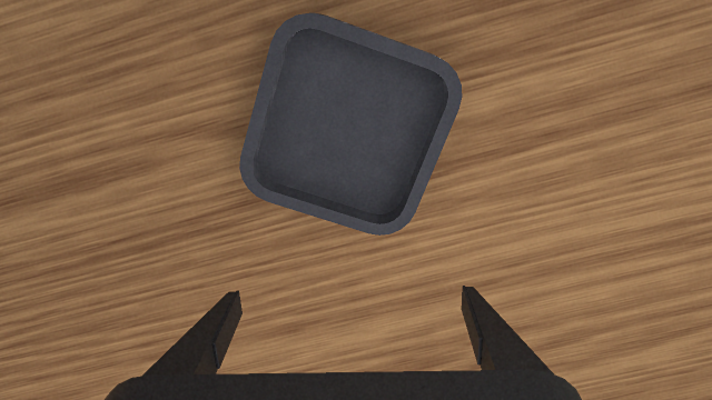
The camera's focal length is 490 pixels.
viewer distance to the tray at 347,123: 11.5 inches
pixel 407,331 camera depth: 13.8 inches
depth reading for pixel 135,358: 14.2 inches
closer to camera (pixel 476,281 vs pixel 601,35): pixel 601,35
distance camera to pixel 136,347: 14.1 inches
pixel 605,90 distance from lens: 11.3 inches
depth to pixel 572,249: 12.8 inches
